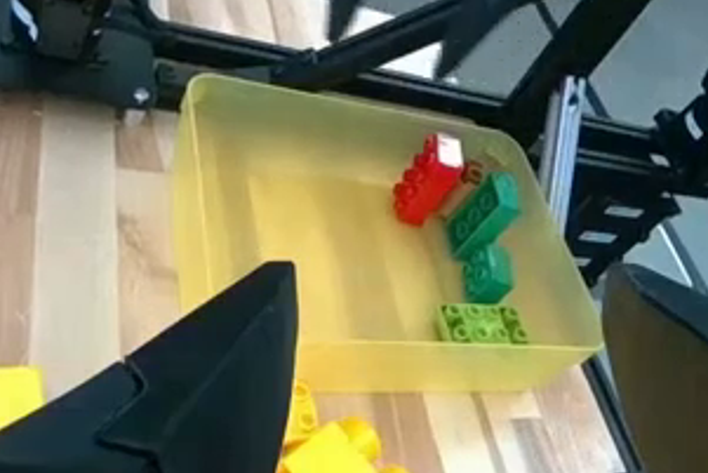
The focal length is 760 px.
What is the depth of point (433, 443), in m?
0.444
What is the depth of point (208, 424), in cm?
6.8
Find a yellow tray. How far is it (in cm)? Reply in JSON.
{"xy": [295, 158], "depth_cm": 54.6}
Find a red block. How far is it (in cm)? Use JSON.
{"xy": [424, 187], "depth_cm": 53.6}
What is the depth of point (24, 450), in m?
0.057
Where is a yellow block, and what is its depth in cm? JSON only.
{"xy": [1, 394], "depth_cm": 32.3}
